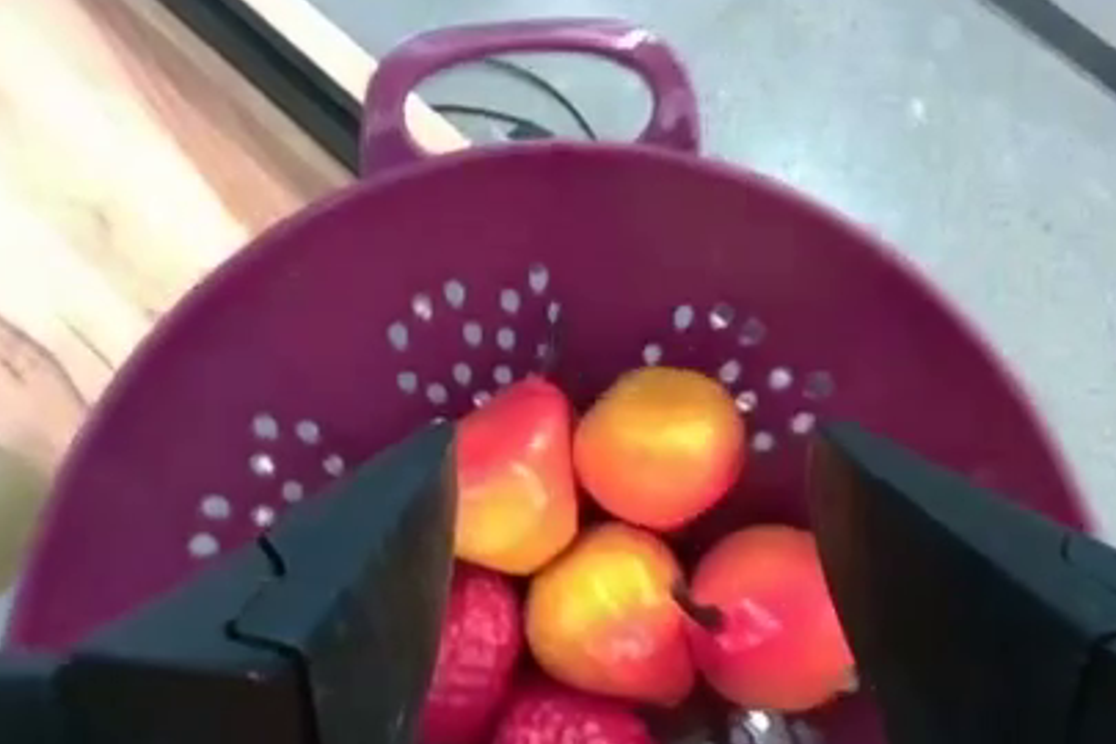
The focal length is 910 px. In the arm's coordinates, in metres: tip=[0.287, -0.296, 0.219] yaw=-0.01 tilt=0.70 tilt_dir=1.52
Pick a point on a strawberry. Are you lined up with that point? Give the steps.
Strawberry: at (483, 629)
Spot straight below the gripper: (616, 523)
Error right in the picture ~ -0.023 m
Error up in the picture ~ -0.018 m
Picture right, in the arm's axes = (cos(yaw), sin(yaw)) = (cos(-0.01), sin(-0.01)) = (1.000, -0.010)
Picture up, in the arm's axes = (-sin(yaw), cos(yaw)) = (0.010, 1.000)
Move = error right * picture right + error up * picture up = -0.023 * (1.000, -0.010) + (-0.018) * (0.010, 1.000) = (-0.023, -0.018) m
Target = tip + move = (0.287, -0.296) + (-0.023, -0.018) = (0.264, -0.314) m
Distance to move = sqrt((-0.023)**2 + (-0.018)**2) = 0.029 m
Lined up (within 0.02 m)? 0.029 >= 0.02, so no
